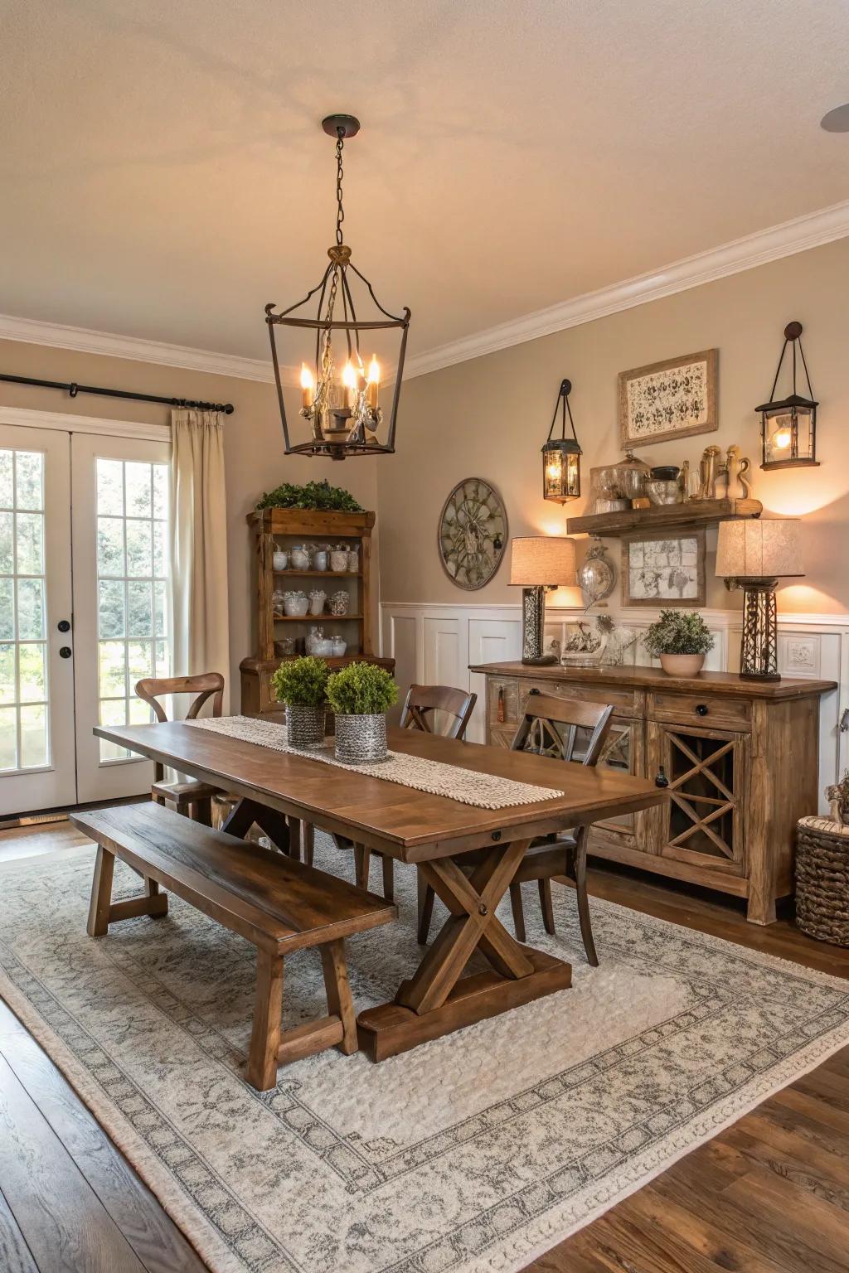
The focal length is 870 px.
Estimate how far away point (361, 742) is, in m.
2.760
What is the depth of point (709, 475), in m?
3.859
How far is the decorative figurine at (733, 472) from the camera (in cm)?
380.7
